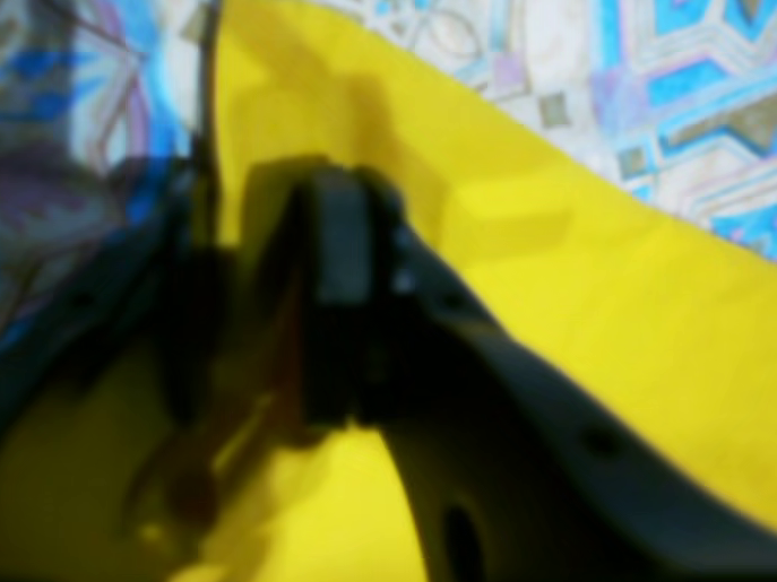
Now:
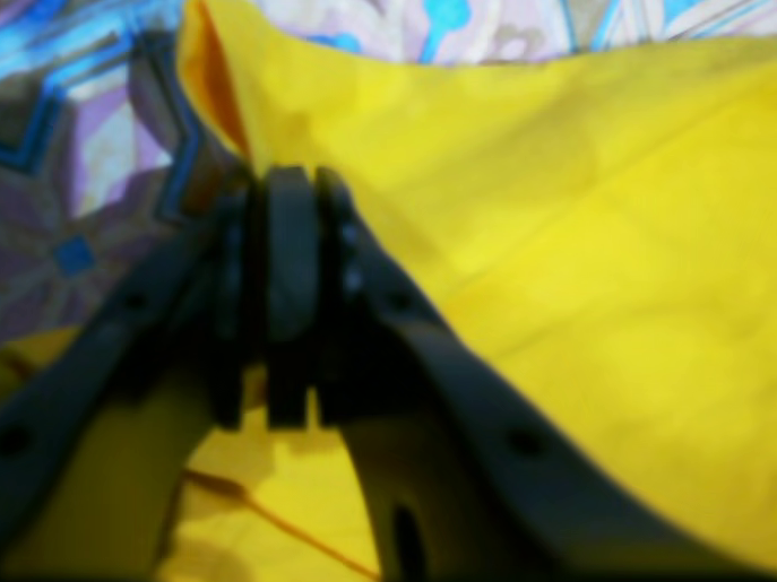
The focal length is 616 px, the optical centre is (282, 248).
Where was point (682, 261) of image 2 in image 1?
hidden
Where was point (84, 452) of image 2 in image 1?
on the gripper
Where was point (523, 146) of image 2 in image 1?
hidden
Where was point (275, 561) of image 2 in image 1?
out of view
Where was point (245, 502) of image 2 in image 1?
out of view
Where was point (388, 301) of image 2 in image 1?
on the gripper
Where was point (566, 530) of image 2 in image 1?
on the gripper
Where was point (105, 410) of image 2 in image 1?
on the gripper
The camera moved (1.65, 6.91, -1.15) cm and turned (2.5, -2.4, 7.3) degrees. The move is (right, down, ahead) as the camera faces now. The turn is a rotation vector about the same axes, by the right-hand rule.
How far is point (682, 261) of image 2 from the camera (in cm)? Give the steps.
Match in image 1: hidden, so can't triangulate
Depth by eye: about 16.3 cm
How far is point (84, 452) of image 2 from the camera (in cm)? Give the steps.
Match in image 1: it moves with the camera, so can't triangulate
Depth by eye: about 6.6 cm
